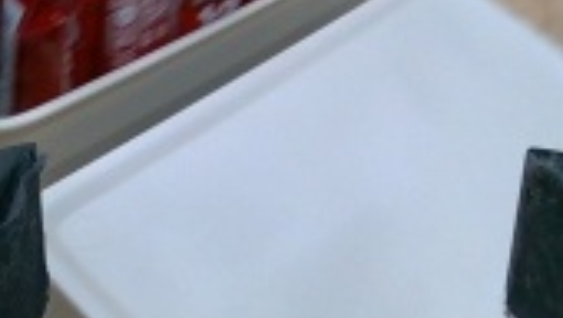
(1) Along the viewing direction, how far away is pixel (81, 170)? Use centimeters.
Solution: Roughly 15.9 centimeters.
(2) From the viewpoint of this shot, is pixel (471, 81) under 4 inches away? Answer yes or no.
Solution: no
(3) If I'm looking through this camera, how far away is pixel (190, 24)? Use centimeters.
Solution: Pixel (190, 24) sits about 19.4 centimeters away.
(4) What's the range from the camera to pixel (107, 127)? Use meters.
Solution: 0.161 meters, roughly.
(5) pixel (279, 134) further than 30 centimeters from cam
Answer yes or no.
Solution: no
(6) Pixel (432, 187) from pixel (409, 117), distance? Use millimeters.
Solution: About 22 millimeters.
